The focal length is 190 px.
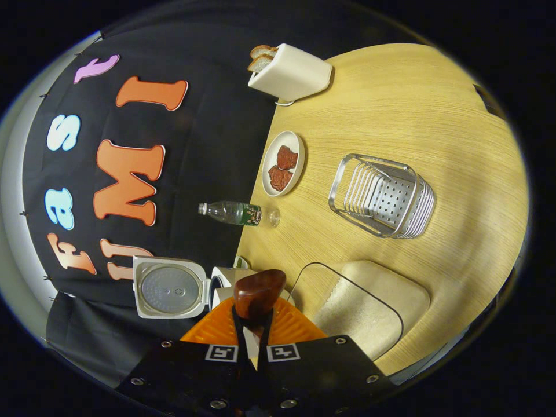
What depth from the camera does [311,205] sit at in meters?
0.39

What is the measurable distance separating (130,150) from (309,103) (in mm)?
665

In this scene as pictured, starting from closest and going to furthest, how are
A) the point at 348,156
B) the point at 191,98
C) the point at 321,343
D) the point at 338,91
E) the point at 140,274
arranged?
1. the point at 321,343
2. the point at 348,156
3. the point at 338,91
4. the point at 140,274
5. the point at 191,98

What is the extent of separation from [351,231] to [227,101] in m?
0.70

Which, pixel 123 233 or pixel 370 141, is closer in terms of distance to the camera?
pixel 370 141

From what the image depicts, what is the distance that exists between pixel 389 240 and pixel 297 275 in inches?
9.12

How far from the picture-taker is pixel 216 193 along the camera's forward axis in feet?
2.41

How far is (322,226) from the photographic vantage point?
350mm

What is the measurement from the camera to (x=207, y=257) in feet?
2.70

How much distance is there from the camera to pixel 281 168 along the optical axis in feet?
1.64

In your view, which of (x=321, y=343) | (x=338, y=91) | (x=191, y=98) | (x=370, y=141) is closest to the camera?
(x=321, y=343)

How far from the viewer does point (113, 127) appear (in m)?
0.45

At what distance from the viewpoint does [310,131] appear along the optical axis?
1.356 feet

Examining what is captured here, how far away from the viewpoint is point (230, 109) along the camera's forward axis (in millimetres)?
635

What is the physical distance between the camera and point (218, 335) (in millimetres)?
74

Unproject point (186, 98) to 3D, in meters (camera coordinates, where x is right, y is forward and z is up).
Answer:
(-0.336, 0.543, 0.500)

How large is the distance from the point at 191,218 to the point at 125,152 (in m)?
0.43

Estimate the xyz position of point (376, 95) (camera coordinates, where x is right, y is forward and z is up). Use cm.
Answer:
(18.1, 23.0, 21.8)

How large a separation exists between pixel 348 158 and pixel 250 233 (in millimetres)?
563

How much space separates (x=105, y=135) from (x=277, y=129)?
700 mm

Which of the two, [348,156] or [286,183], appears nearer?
[348,156]

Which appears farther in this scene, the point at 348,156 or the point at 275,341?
the point at 348,156

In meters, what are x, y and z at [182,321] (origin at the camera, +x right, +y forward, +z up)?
(-0.560, 0.838, -0.799)
